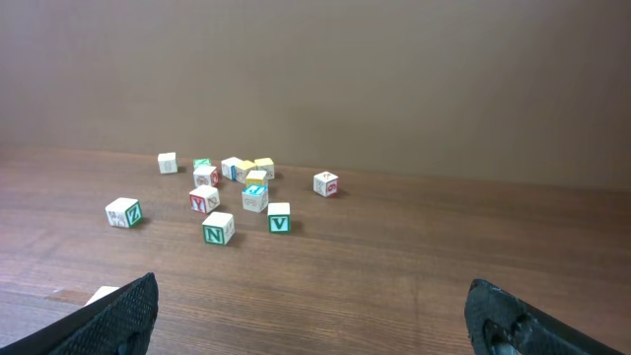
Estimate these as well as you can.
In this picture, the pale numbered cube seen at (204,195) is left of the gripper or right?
Left
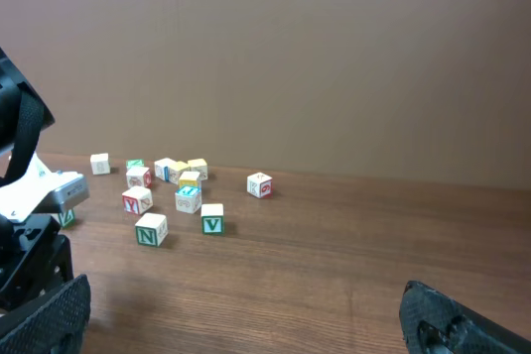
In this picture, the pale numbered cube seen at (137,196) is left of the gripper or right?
Left
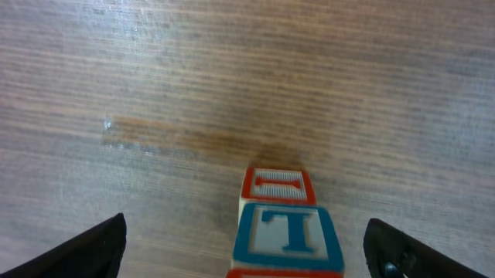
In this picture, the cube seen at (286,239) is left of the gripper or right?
Right
